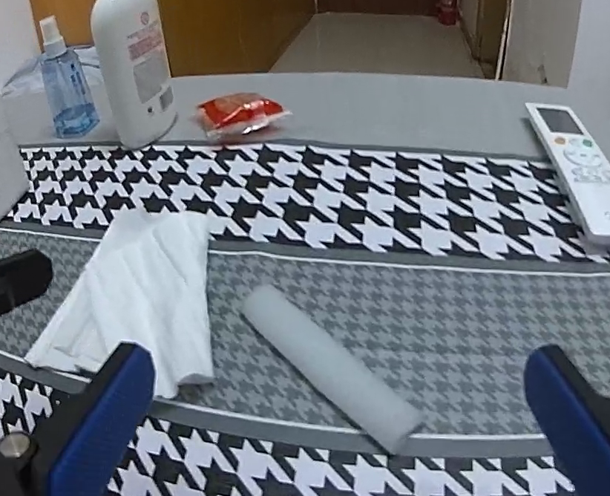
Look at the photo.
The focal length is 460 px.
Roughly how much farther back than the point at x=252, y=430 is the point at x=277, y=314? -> Roughly 3.2 centimeters farther from the camera.
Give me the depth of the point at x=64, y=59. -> 37.9 centimeters, roughly.
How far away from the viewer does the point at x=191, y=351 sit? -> Looks like 20.2 centimeters.
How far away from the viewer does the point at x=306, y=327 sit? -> 21.4 centimeters or so.
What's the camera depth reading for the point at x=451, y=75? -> It's 232.2 centimeters away.
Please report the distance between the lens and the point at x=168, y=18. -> It's roughly 133.6 centimeters from the lens.
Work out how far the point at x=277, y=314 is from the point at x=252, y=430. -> Somewhere around 5.8 centimeters.
